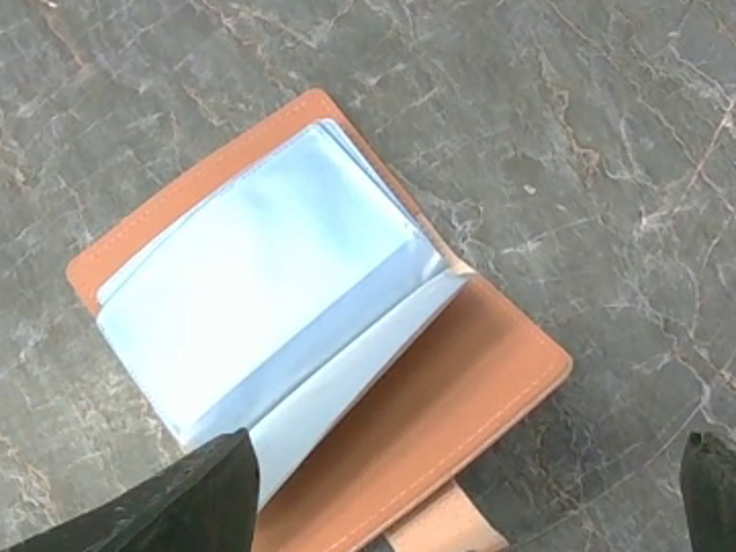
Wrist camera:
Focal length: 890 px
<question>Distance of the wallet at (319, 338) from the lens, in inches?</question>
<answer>10.6 inches</answer>
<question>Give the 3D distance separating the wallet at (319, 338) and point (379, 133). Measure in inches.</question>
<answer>3.0 inches</answer>
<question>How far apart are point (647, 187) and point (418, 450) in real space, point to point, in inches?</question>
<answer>5.0 inches</answer>
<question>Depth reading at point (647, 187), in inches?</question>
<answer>11.0 inches</answer>
